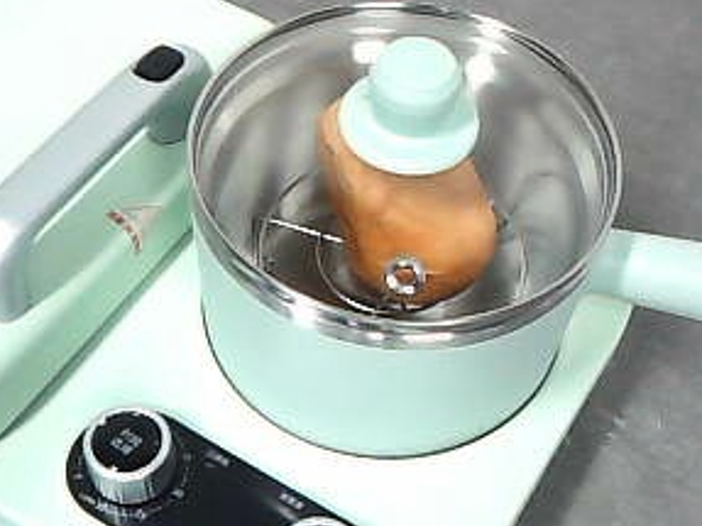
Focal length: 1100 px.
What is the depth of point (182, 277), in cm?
47.5
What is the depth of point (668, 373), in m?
0.523
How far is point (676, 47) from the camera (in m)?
0.644
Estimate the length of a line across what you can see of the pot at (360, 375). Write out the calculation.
Actual span ≈ 15.5 cm
Edges: (422, 7), (539, 383)
Span in pixels = √((539 − 422)² + (383 − 7)²) = 394 px
